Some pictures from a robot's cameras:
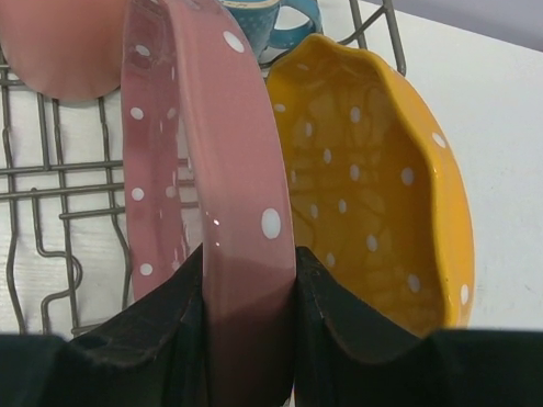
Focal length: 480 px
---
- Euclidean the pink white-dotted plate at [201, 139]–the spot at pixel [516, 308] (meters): 0.398
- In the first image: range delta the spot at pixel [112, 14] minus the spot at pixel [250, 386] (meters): 0.129
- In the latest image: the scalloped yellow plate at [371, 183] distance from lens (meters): 0.216
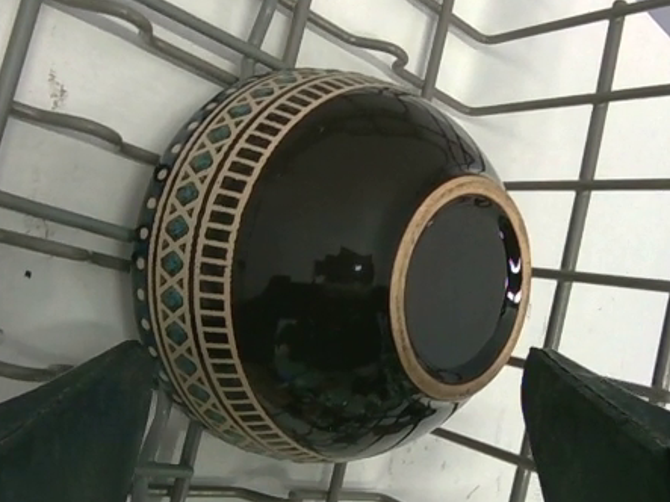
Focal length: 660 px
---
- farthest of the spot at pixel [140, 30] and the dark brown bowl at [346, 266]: spot at pixel [140, 30]
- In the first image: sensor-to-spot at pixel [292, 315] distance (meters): 0.110
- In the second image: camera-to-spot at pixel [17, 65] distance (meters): 0.150
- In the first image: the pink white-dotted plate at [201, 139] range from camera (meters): 0.105
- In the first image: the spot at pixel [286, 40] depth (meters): 0.334
